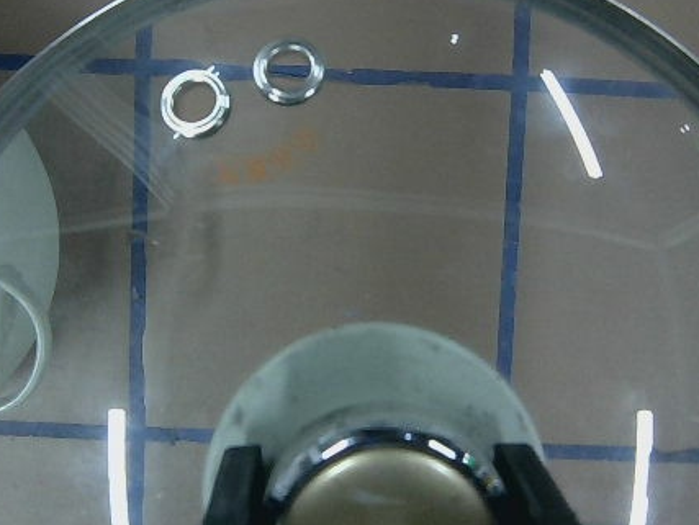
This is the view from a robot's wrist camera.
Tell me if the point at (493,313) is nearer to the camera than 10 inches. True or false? false
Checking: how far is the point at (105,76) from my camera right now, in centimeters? Estimated at 44.3 centimeters.
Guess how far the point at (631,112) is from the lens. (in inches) Roughly 17.9 inches from the viewpoint.
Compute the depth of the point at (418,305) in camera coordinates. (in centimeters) About 48.5 centimeters from the camera.
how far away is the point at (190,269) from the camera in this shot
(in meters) The depth is 0.478 meters.
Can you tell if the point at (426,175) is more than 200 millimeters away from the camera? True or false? true
